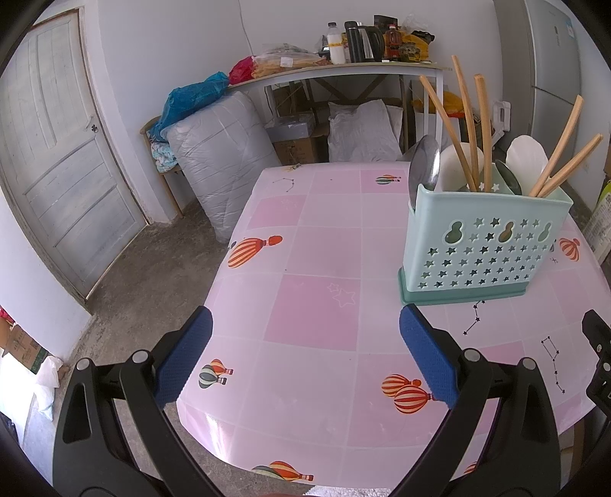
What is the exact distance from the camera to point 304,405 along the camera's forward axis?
7.00 inches

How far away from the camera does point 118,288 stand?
1051mm

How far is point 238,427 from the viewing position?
0.164m

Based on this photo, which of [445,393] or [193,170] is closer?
[445,393]

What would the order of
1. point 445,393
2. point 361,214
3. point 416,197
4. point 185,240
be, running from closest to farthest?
point 445,393 < point 416,197 < point 361,214 < point 185,240

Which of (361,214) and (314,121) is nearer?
(361,214)

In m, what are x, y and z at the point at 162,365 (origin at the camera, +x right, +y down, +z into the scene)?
(-0.050, 0.042, 0.061)

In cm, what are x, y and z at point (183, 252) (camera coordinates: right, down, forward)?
(-68.9, 5.2, 118.1)

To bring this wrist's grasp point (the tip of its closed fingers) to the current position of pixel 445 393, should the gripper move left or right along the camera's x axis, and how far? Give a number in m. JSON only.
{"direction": "right", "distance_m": 0.044}

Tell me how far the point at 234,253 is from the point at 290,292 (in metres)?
0.137

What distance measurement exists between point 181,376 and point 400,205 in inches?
15.30

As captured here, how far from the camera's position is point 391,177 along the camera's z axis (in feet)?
1.472

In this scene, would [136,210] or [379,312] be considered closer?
[379,312]

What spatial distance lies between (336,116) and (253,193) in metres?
1.051

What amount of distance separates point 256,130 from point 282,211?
29.06 inches

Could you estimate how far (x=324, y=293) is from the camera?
273 millimetres

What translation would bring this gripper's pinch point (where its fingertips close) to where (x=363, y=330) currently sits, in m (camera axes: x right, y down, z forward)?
(0.059, 0.056, 0.098)

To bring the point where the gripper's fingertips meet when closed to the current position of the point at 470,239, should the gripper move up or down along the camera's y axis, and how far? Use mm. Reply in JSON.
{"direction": "up", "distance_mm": 38}

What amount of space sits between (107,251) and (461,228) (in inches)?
72.82

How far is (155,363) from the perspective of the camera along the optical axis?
0.202ft

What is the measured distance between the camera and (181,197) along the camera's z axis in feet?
4.780

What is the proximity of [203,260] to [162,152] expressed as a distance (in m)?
0.672

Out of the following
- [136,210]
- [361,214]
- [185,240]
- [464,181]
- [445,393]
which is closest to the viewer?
[445,393]

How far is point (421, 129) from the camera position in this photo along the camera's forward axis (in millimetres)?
1457

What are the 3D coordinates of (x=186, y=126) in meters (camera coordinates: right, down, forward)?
(-0.519, -0.501, 0.825)

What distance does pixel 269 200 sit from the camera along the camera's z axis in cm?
45.4

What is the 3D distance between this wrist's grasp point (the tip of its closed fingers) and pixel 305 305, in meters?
0.138
